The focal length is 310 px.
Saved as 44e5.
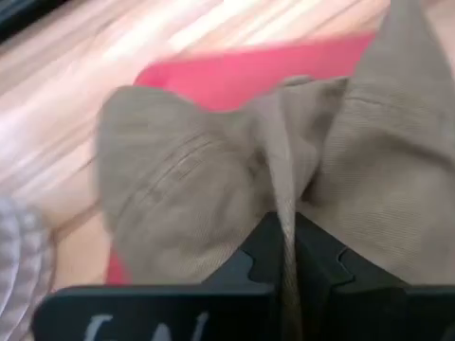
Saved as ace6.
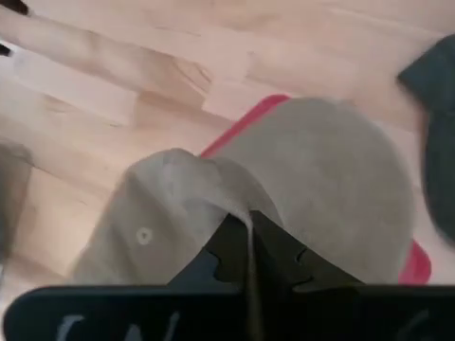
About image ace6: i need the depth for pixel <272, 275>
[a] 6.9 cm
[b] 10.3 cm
[a] 6.9 cm

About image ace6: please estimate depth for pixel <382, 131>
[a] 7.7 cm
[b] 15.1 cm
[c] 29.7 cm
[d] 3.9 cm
[c] 29.7 cm

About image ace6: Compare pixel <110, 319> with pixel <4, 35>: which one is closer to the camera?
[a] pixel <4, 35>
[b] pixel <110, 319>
[b] pixel <110, 319>

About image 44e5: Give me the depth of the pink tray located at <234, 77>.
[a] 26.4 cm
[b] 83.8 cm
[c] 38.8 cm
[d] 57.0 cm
[a] 26.4 cm

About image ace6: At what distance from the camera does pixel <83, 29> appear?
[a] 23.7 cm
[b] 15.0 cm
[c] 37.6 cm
[c] 37.6 cm

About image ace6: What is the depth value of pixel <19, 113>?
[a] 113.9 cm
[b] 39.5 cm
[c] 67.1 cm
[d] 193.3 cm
[b] 39.5 cm

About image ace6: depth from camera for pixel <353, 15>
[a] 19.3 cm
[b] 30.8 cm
[b] 30.8 cm

